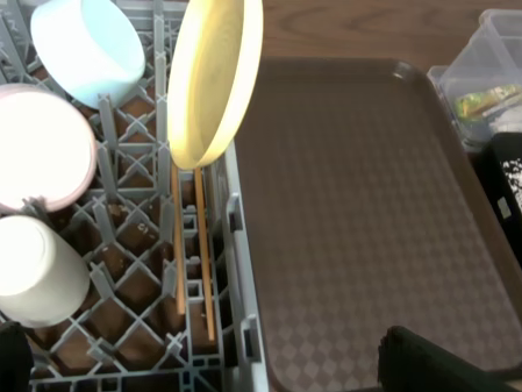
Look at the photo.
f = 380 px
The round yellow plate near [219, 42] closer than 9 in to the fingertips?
No
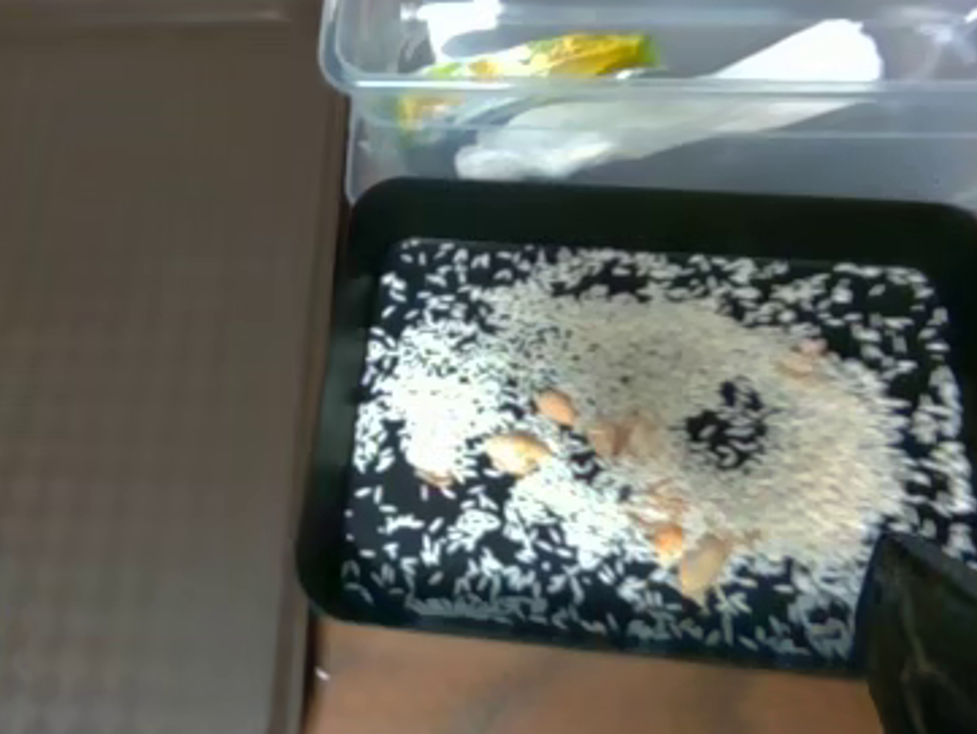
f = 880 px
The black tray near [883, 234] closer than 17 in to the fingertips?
Yes
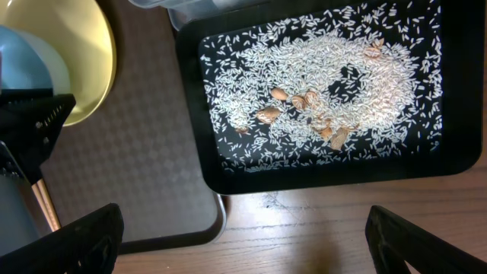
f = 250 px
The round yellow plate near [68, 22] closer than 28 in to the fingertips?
Yes
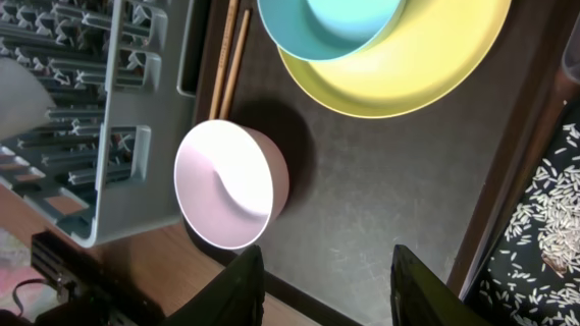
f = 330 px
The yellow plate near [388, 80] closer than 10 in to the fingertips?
Yes
